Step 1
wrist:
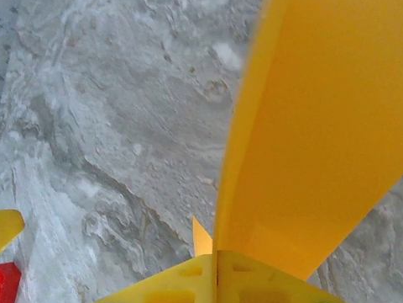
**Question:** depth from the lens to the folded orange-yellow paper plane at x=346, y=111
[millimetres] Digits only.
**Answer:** 153

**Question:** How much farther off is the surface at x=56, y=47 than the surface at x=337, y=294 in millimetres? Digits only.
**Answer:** 243

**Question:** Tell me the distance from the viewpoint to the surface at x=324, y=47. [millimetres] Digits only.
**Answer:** 156

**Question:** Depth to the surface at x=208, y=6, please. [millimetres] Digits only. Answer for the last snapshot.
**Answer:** 250

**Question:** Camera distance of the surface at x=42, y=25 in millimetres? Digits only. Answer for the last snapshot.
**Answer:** 449

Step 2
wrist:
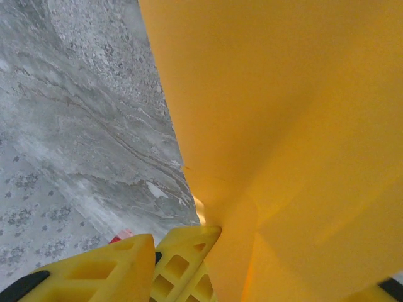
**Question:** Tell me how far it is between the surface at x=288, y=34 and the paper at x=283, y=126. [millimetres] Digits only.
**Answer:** 28

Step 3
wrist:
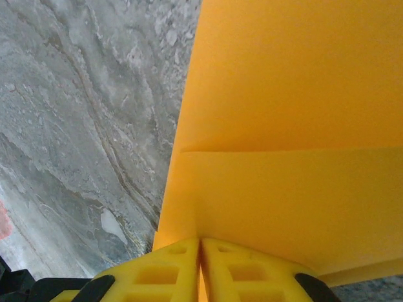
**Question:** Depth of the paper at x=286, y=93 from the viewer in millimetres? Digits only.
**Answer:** 57

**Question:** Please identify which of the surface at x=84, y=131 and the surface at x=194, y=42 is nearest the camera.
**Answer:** surface at x=194, y=42

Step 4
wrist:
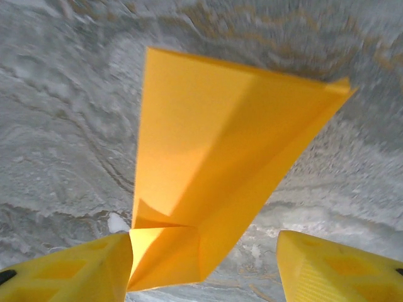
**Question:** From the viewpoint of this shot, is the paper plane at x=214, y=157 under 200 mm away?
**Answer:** yes

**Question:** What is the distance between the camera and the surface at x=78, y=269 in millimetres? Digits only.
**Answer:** 70

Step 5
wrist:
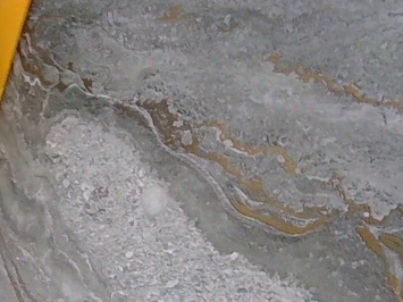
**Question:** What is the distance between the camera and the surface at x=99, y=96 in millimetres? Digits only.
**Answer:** 192

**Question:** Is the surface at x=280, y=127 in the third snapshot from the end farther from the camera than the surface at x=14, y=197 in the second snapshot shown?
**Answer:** no

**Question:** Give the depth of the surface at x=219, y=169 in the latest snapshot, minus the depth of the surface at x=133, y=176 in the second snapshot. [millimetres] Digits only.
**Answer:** -29

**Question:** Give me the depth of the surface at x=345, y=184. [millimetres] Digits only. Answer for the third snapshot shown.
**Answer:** 55

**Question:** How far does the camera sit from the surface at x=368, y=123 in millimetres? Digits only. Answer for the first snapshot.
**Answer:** 150

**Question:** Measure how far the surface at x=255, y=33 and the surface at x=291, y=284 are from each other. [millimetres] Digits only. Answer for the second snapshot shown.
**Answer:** 64

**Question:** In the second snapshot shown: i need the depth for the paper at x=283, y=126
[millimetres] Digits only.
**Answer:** 78

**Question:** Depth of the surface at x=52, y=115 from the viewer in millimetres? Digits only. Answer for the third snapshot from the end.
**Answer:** 132

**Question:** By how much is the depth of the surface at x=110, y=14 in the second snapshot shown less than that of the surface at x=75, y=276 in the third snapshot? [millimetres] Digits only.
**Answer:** 111

